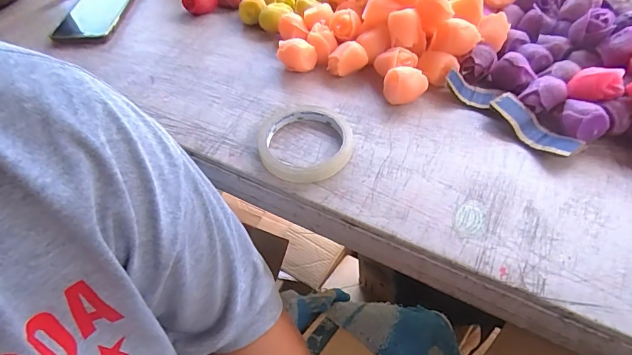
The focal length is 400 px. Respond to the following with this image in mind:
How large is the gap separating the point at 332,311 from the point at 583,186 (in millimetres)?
286

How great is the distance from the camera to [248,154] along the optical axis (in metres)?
0.396

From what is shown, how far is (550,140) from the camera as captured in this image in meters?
0.390

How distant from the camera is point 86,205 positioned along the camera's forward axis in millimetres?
196

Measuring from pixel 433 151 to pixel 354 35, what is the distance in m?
0.176

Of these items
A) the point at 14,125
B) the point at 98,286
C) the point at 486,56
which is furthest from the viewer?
the point at 486,56

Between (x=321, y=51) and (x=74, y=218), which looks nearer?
(x=74, y=218)

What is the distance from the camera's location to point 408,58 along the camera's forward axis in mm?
430

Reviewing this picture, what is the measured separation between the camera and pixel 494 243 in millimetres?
326

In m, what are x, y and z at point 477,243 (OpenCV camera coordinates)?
(0.132, 0.054, 0.326)

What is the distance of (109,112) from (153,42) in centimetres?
36.1

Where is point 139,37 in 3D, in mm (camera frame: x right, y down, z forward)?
(-242, -191, 542)

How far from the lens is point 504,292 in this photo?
309 millimetres

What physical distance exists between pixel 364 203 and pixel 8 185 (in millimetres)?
254

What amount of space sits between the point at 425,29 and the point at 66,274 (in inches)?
16.97

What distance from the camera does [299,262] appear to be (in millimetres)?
882

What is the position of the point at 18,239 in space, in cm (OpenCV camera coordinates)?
(-14.0, 2.9, 18.7)

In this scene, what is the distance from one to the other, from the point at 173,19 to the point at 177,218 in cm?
41.4

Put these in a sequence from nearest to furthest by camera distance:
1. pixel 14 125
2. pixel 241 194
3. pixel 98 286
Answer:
pixel 14 125
pixel 98 286
pixel 241 194

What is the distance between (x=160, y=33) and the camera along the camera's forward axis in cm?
53.8

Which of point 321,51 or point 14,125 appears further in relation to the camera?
point 321,51

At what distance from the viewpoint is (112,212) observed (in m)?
0.211

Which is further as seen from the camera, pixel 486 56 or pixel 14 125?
pixel 486 56
